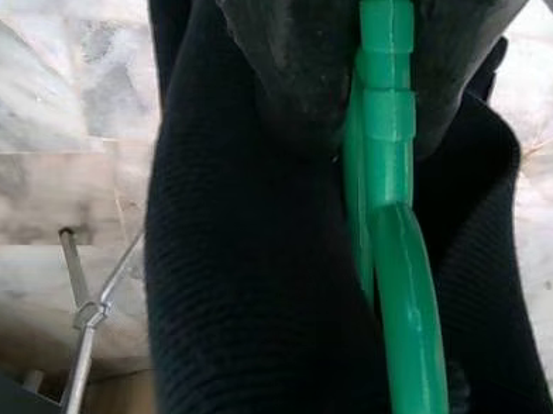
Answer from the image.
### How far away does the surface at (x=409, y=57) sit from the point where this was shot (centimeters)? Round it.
6cm

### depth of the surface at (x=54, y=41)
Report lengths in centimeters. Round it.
93cm

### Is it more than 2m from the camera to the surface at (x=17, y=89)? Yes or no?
no

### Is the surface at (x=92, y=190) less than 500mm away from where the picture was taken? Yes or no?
no

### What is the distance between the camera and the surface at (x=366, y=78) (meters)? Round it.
0.06m

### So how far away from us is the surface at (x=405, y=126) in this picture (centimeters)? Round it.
6cm

